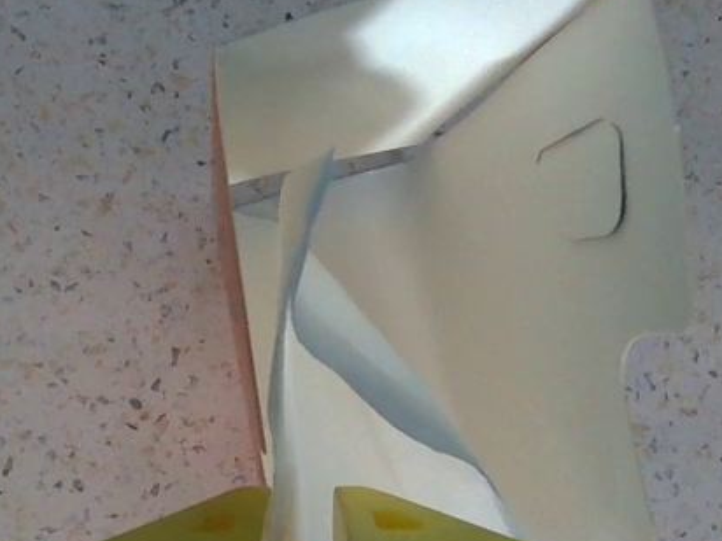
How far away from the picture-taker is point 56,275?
0.550ft

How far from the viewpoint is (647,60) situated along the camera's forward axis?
3.39 inches

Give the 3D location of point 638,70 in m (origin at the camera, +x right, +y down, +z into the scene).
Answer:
(0.034, -0.025, 0.088)

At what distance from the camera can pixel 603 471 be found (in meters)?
0.112

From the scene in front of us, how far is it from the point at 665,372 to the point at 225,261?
0.417 feet

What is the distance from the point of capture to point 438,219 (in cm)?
16.8

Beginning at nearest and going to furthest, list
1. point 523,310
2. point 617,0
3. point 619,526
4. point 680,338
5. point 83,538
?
point 617,0 → point 619,526 → point 523,310 → point 83,538 → point 680,338

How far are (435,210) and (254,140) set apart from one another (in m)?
0.048

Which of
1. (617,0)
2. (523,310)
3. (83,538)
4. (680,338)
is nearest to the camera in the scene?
(617,0)

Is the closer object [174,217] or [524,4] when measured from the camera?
[524,4]

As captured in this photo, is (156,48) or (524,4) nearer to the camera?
(524,4)

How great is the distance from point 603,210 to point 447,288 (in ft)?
0.218

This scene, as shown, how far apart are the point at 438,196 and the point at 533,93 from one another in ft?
0.188

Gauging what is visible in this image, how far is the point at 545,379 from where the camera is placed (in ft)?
0.413

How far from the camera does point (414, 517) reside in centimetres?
8.0

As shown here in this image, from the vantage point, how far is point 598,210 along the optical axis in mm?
104

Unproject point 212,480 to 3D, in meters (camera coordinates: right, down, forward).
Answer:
(-0.038, 0.054, 0.173)

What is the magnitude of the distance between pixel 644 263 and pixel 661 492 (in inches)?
5.07

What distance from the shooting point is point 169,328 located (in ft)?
0.567

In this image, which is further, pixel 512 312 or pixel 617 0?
pixel 512 312

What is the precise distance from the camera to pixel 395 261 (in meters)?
0.182

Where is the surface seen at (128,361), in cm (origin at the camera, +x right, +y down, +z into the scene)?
(-5.9, 2.3, 17.0)

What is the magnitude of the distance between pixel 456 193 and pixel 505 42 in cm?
5.6
